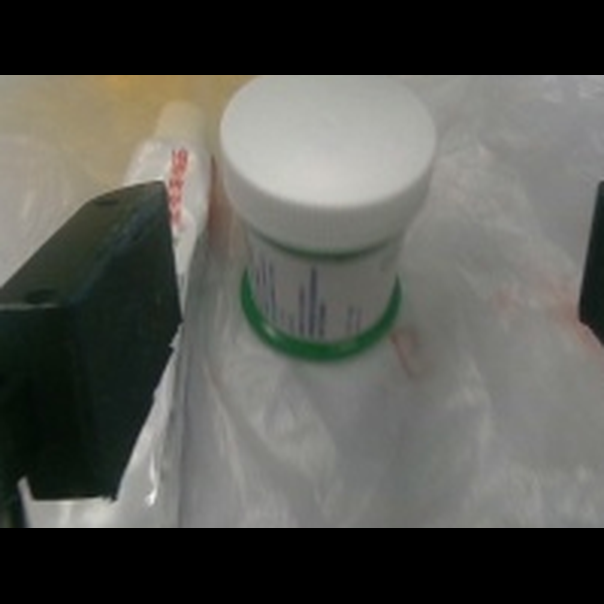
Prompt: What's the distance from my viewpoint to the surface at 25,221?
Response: 168 mm

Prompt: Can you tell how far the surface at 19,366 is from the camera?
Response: 70 mm

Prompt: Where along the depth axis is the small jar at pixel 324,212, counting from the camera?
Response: 111 mm

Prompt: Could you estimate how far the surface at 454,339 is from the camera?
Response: 153 mm

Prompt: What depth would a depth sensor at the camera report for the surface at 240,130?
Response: 118 mm

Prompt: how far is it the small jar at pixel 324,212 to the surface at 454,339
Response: 58 mm

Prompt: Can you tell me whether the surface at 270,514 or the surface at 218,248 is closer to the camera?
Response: The surface at 270,514

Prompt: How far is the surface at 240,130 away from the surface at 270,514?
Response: 74 mm

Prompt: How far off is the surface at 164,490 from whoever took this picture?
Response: 131 mm

